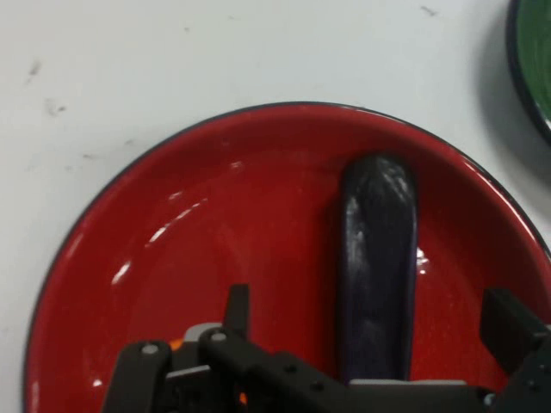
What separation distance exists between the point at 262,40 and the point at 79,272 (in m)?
0.170

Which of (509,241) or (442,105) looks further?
(442,105)

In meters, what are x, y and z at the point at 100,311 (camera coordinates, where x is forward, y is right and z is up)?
(0.256, -0.086, -0.052)

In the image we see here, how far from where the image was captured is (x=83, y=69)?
1.048 feet

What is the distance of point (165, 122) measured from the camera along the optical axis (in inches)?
11.85

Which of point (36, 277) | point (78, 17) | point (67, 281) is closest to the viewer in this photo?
point (67, 281)

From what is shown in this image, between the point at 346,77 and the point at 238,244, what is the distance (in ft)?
0.380

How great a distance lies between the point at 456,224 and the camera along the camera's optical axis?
0.257 meters

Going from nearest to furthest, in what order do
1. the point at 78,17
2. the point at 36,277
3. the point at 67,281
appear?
the point at 67,281 → the point at 36,277 → the point at 78,17

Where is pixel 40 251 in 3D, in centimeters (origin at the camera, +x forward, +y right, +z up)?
(28.4, -12.7, -2.5)

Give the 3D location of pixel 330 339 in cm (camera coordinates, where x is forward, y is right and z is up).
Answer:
(25.4, 2.6, -6.5)

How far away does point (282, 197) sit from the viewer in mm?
277

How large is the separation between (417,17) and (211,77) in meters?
0.126

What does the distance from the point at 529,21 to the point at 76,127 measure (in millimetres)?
259

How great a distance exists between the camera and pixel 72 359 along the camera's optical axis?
9.51 inches

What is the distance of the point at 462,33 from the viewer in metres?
0.302

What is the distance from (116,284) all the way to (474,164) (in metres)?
0.183

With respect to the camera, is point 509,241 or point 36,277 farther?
point 36,277

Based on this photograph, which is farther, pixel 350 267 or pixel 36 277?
pixel 36 277

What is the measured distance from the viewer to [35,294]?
27.6 centimetres

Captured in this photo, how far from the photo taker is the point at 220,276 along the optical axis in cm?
26.7

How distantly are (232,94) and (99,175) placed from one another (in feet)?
0.291

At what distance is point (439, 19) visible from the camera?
12.08 inches
